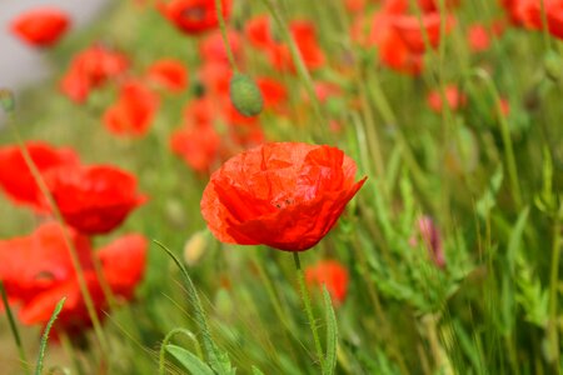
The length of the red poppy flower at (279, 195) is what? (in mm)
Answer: 63
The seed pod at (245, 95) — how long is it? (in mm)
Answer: 21
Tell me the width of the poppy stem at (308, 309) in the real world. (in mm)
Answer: 2
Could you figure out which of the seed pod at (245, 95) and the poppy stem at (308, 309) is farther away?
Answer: seed pod
